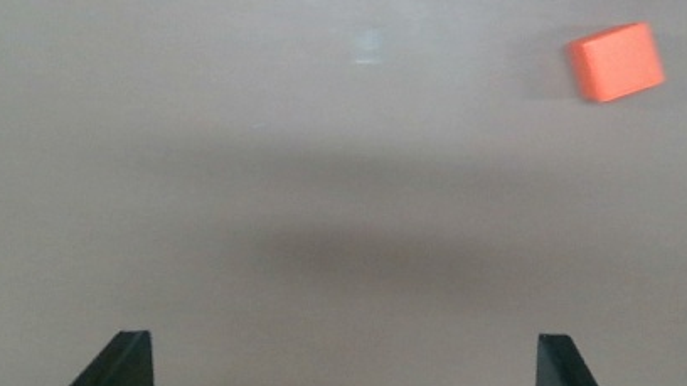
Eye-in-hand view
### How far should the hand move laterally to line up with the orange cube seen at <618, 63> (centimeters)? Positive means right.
19

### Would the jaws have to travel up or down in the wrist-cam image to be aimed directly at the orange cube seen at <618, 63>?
up

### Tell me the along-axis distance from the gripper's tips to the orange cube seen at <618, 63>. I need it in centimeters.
34

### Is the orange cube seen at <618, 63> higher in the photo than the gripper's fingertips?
yes

